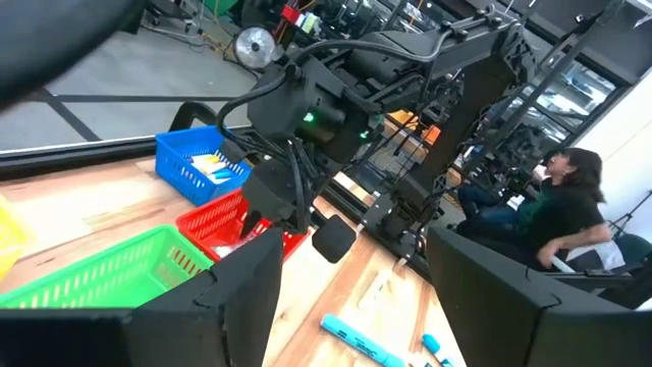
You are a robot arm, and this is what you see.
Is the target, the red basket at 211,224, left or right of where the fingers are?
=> left
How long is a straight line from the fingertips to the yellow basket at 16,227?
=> about 28.3 centimetres
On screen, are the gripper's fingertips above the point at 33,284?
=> yes
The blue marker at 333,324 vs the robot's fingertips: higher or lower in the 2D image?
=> lower
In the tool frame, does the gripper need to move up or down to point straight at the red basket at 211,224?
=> down
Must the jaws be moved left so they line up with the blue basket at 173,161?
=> yes
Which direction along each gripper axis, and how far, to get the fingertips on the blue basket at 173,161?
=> 21.7 centimetres left; 6.3 centimetres down; 32.6 centimetres forward
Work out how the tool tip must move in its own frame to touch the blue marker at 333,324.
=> 0.4 centimetres left; 24.3 centimetres down; 22.8 centimetres forward
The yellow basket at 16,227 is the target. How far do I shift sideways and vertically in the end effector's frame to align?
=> 24.7 centimetres left; 5.9 centimetres down
